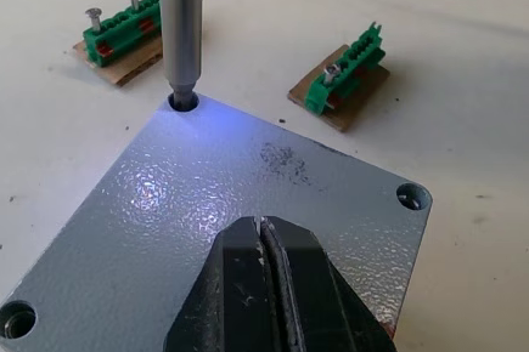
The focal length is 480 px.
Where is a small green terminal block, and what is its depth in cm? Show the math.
Position in the image: (337, 83)
Edge pixels: (337, 60), (359, 82)
Span in pixels = √((359 - 337)² + (82 - 60)²) = 31 px
True span ≈ 1.3 cm
Distance from the camera = focal length × true span / span in pixels = 480 × 1.3 / 31 = 20.1 cm
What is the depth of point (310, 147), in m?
0.123
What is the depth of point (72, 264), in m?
0.102
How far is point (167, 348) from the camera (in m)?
0.066
